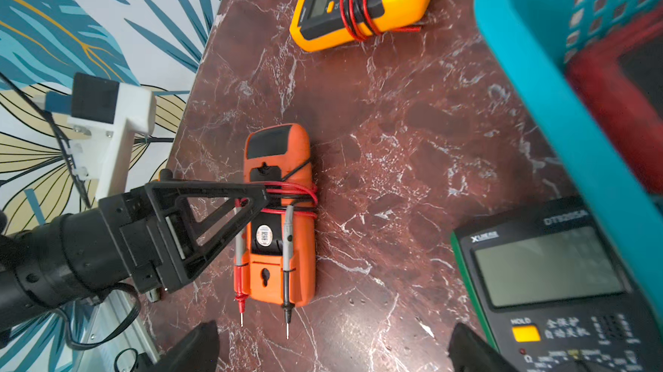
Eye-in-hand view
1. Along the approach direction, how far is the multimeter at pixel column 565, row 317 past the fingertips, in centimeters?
3.7cm
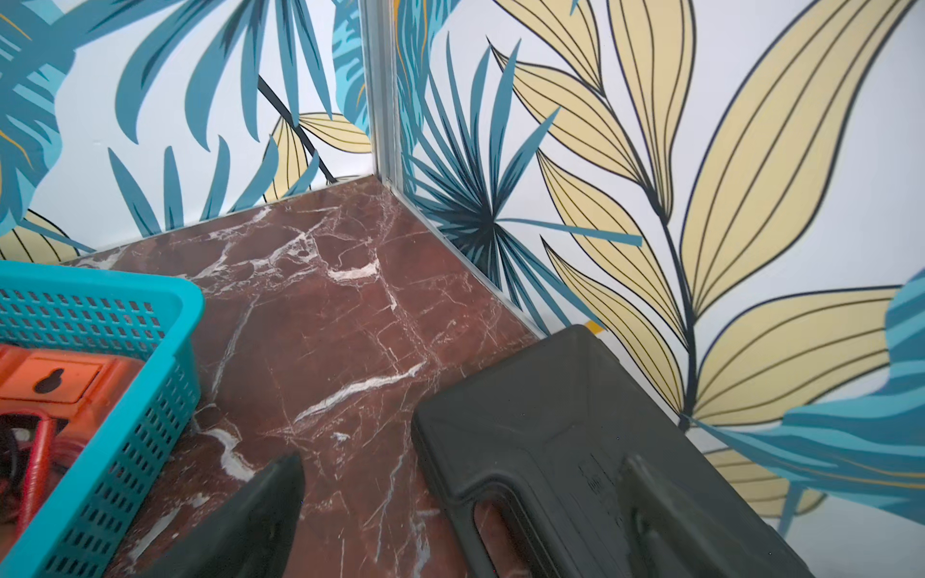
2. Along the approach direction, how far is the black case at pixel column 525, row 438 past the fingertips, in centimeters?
10.5cm
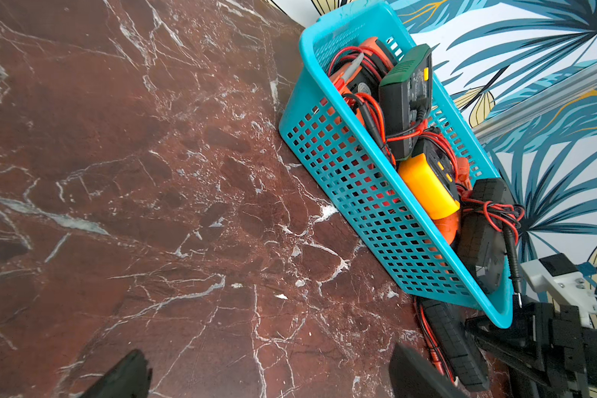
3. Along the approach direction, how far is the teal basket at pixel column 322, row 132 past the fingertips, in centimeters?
21.1cm
